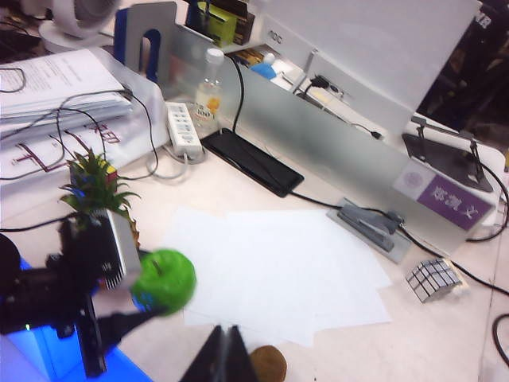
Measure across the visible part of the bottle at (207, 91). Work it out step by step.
True size: about 21.6 cm
Edges: (203, 137), (212, 48)
Size in pixels = sqrt((212 - 203)^2 + (137 - 48)^2) = 89 px
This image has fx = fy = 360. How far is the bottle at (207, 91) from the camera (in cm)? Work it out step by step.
Distance from the camera = focal length * true size / size in pixels = 360 * 21.6 / 89 = 87.4 cm
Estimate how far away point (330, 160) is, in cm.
89.1
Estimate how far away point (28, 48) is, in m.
0.951
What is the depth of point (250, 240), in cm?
70.9
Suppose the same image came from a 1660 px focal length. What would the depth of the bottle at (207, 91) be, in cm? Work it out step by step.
Distance from the camera = focal length * true size / size in pixels = 1660 * 21.6 / 89 = 402.9 cm
